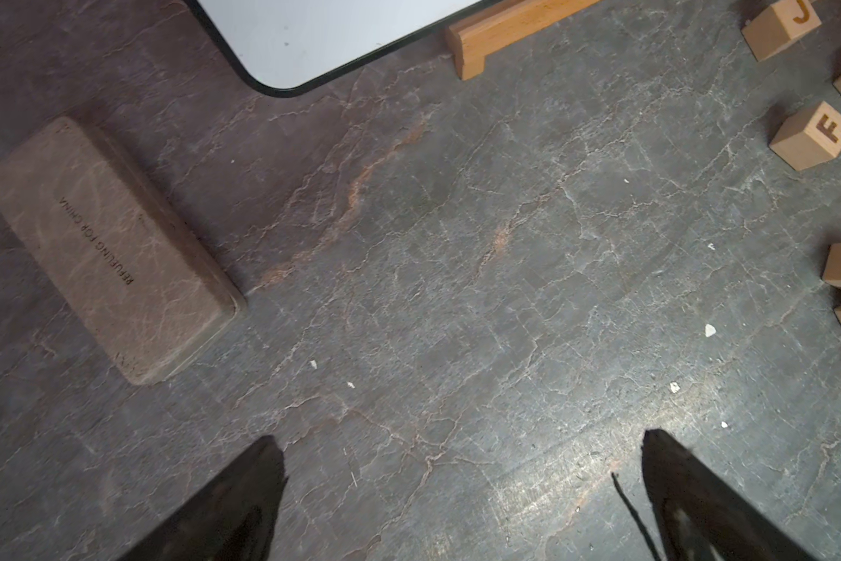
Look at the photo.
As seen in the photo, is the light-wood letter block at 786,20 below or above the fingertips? The light-wood letter block at 786,20 appears above the fingertips in the photo.
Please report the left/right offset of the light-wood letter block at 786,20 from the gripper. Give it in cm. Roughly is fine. It's 24 centimeters right.
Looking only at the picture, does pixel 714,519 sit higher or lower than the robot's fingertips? In the picture, pixel 714,519 appears lower than the robot's fingertips.
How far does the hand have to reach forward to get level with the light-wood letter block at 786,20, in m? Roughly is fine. Still 0.25 meters.
